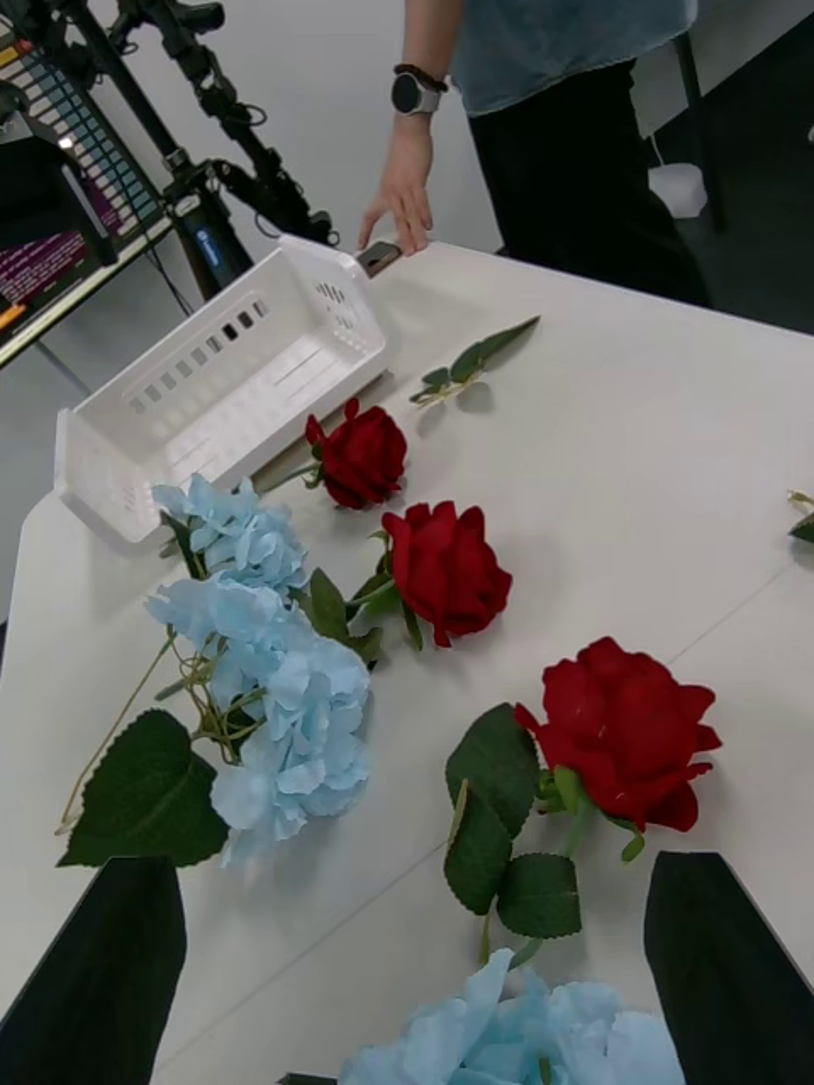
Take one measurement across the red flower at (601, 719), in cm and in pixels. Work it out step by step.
Actual size: about 6.8 cm
Endpoints: (545, 688), (697, 774)
Size in the image = sqrt((697 - 545)^2 + (774 - 688)^2) = 175 px
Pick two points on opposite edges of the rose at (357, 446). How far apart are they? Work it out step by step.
Actual size: about 8.6 cm
Endpoints: (346, 404), (373, 502)
Size in the image = sqrt((373 - 346)^2 + (502 - 404)^2) = 102 px
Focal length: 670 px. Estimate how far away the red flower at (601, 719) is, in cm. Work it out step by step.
Distance from the camera = focal length * actual size / size in the image = 670 * 6.8 / 175 = 26.0 cm
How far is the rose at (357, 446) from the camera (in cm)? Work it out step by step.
Distance from the camera = focal length * actual size / size in the image = 670 * 8.6 / 102 = 56.5 cm
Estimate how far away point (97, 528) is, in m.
0.645
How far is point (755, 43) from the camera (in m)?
2.406
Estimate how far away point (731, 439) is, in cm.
41.5
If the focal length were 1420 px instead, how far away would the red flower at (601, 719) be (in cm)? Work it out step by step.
Distance from the camera = focal length * actual size / size in the image = 1420 * 6.8 / 175 = 55.2 cm
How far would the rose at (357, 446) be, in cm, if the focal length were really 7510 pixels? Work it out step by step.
Distance from the camera = focal length * actual size / size in the image = 7510 * 8.6 / 102 = 633.2 cm
